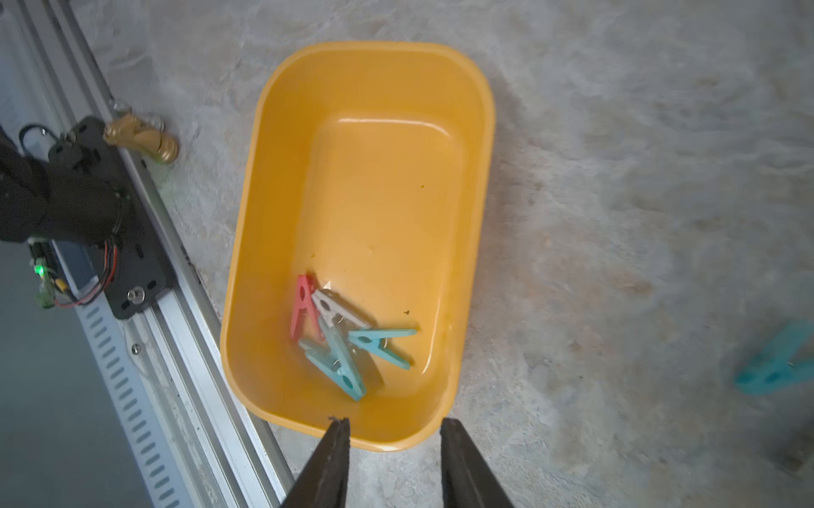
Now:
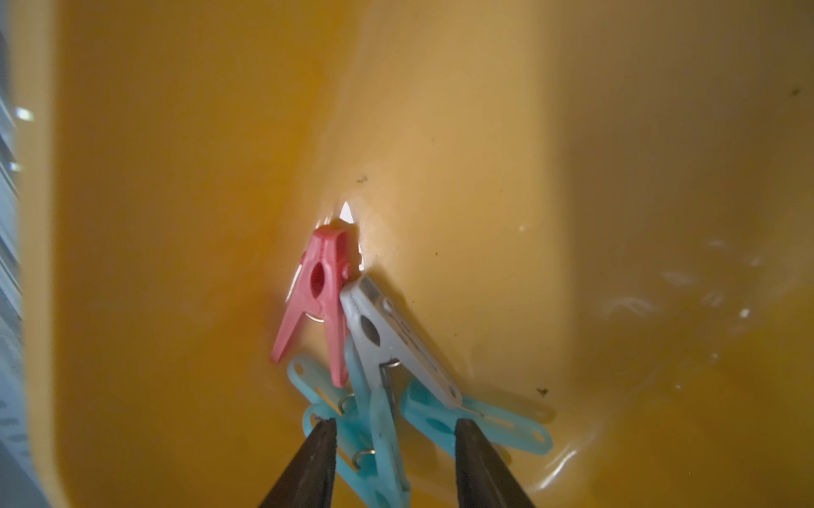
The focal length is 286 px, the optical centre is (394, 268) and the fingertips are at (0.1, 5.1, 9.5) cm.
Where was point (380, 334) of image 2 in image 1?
[329, 305]
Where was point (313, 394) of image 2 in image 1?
[309, 347]
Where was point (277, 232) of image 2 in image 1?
[285, 282]
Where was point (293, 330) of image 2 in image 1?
[297, 320]
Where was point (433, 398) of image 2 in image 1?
[359, 327]
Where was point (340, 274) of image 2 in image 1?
[310, 288]
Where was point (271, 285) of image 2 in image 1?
[286, 304]
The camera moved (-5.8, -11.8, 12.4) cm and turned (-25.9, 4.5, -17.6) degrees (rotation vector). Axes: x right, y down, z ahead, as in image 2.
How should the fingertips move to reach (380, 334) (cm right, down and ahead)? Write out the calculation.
Same point in image 1: (329, 305)
Lens distortion: small
Corrected for the turn = (329, 305) rotated by (25.9, -4.5, 17.6) degrees = (312, 146)
Parallax in y = 146 − 334 = -188 px
Pixels from centre = 146 − 268 = -122 px
Depth = (focal length × move down − pixels from centre × move ahead) ÷ parallax = (286 × (-11.8) − (-122) × 12.4) ÷ (-188) = (-3374.8 − (-1512.8)) ÷ (-188) = -1862 ÷ (-188) = 9.9 cm
Right of the camera ≈ -0.5 cm
Down from the camera ≈ 2.1 cm
Offset = (right, down, depth) − fingertips = (-0.5, 2.1, 9.9) − (0.1, 5.1, 9.5) = (-0.6, -3.0, 0.4) cm
Between the fingers? no
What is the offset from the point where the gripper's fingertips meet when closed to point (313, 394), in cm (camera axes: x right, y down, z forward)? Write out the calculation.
Same point in image 1: (309, 347)
Lens distortion: small
Corrected for the turn = (309, 347) rotated by (25.9, -4.5, 17.6) degrees = (284, 183)
Parallax in y = 183 − 394 = -211 px
Pixels from centre = 183 − 268 = -85 px
Depth = (focal length × move down − pixels from centre × move ahead) ÷ parallax = (286 × (-11.8) − (-85) × 12.4) ÷ (-211) = (-3374.8 − (-1054)) ÷ (-211) = -2320.8 ÷ (-211) = 11.0 cm
Right of the camera ≈ -3.1 cm
Down from the camera ≈ 4.5 cm
Offset = (right, down, depth) − fingertips = (-3.1, 4.5, 11.0) − (0.1, 5.1, 9.5) = (-3.2, -0.6, 1.5) cm
Between the fingers? no
